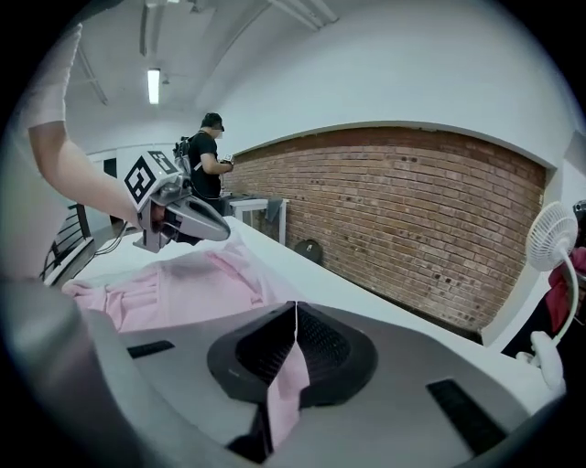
Give me the depth of point column 183, row 314. A rough figure will do. Spell it out.
One hundred forty-four millimetres
Point column 189, row 207 vs point column 329, row 190, which is nearer the lens?
Point column 189, row 207
Depth estimate for point column 358, row 247, please. A rough figure will do. Spell it out.
One thousand one hundred sixty millimetres
depth check: point column 387, row 280 beyond point column 200, row 268?
Yes
Quick one: depth of point column 210, row 298? A rough figure will do. Spell it out.
One hundred eighty-one millimetres
Straight-line distance, point column 189, row 207 to point column 210, row 298? A rough figure will do. Spell it out.
One hundred fifty millimetres
What is the direct line distance between point column 329, row 190 and point column 358, row 247? A rough figure will do. Spell it out.
Five hundred eighty millimetres
